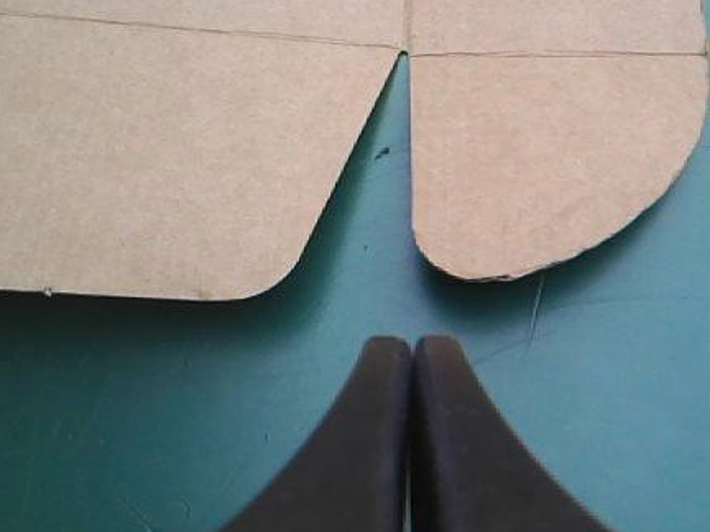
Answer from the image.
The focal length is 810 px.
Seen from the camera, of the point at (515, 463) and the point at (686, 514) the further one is the point at (686, 514).
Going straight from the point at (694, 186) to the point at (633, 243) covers 27mm.
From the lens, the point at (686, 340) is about 219mm away.
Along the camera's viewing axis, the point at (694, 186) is 232mm out.
